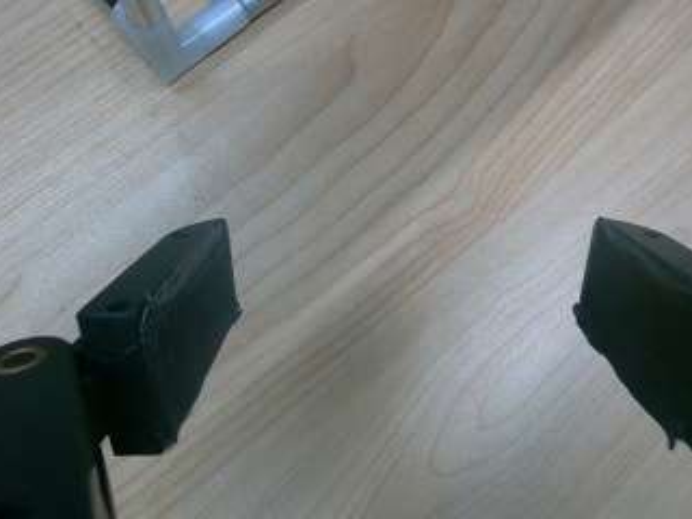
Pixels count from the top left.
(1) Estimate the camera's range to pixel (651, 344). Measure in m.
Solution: That's 0.078 metres.
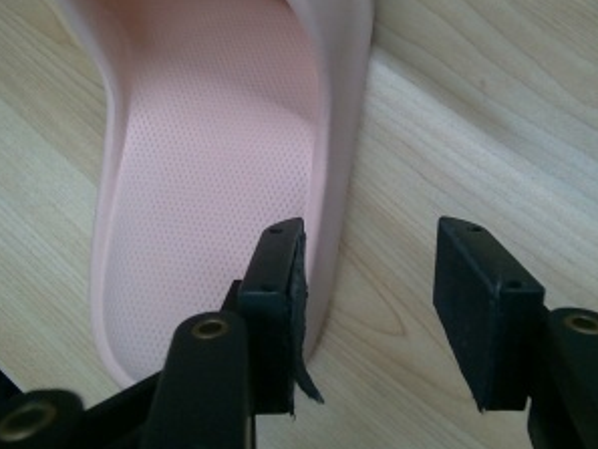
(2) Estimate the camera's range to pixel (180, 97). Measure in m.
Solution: That's 0.167 metres.
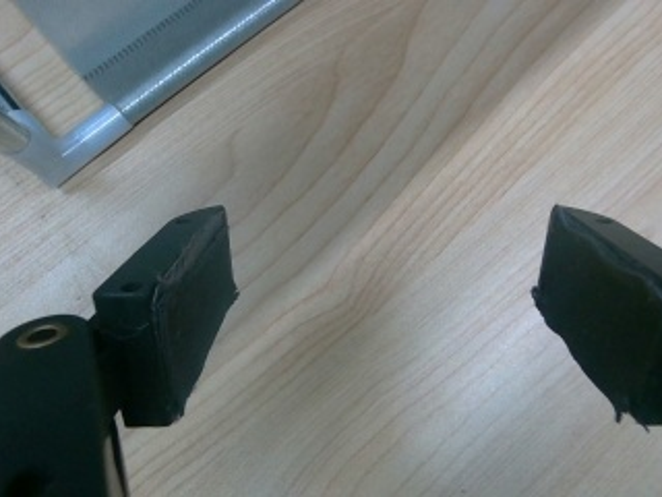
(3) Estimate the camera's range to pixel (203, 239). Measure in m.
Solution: That's 0.094 metres.
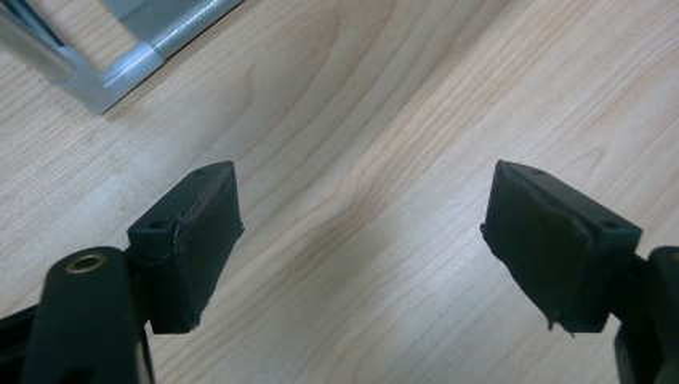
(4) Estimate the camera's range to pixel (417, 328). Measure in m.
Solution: That's 0.143 metres.
